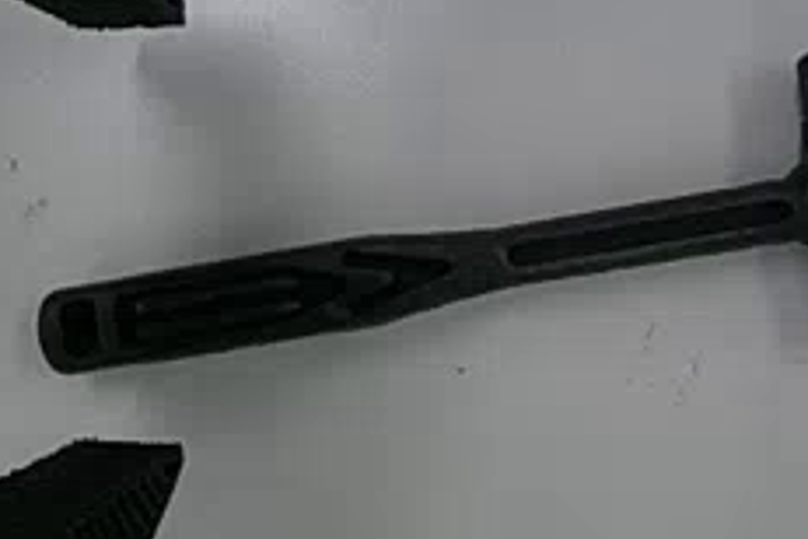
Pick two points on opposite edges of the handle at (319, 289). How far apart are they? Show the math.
Physical size: about 17.5 cm
Opposite edges: (40, 335), (800, 212)
Size in pixels = sqrt((800 - 40)^2 + (335 - 212)^2) = 770 px
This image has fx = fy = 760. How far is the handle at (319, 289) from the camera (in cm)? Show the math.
Depth = focal length * physical size / size in pixels = 760 * 17.5 / 770 = 17.3 cm
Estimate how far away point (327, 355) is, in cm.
18.6
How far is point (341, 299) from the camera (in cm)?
17.0
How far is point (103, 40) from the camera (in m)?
0.192
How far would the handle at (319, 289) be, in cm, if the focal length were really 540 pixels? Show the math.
Depth = focal length * physical size / size in pixels = 540 * 17.5 / 770 = 12.3 cm
